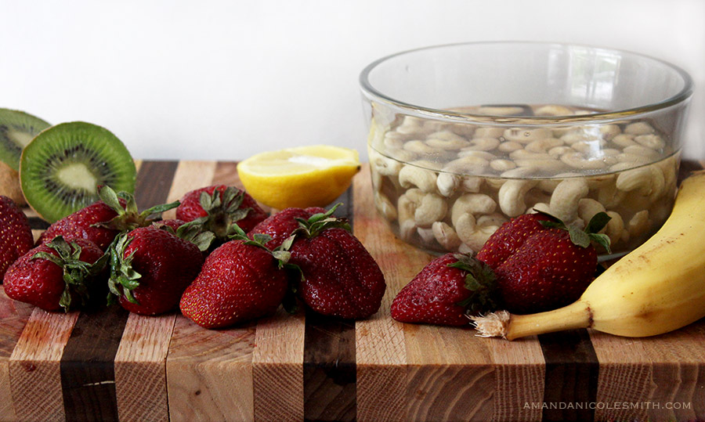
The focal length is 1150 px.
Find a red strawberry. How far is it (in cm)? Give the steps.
Position in the image: (103, 219)
Endpoints: (39, 238), (177, 202)
Size in pixels = √((177 - 39)² + (238 - 202)²) = 143 px
Physical size ≈ 6.3 cm
Depth = focal length · physical size / size in pixels = 1150 · 6.3 / 143 = 50.7 cm
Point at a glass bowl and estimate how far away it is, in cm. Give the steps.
Position in the image: (522, 138)
Endpoints: (369, 143), (681, 136)
Size in pixels = √((681 - 369)² + (143 - 136)²) = 312 px
Physical size ≈ 14.1 cm
Depth = focal length · physical size / size in pixels = 1150 · 14.1 / 312 = 52.0 cm
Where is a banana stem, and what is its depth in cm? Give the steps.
Position in the image: (533, 321)
Endpoints: (475, 327), (591, 316)
Size in pixels = √((591 - 475)² + (327 - 316)²) = 117 px
Physical size ≈ 4.6 cm
Depth = focal length · physical size / size in pixels = 1150 · 4.6 / 117 = 45.2 cm
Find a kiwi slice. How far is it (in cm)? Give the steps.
Position in the image: (73, 168)
Endpoints: (19, 184), (128, 151)
Size in pixels = √((128 - 19)² + (184 - 151)²) = 114 px
Physical size ≈ 5.6 cm
Depth = focal length · physical size / size in pixels = 1150 · 5.6 / 114 = 56.5 cm
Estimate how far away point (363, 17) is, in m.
0.64
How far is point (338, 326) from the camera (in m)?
0.47
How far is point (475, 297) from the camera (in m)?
0.46
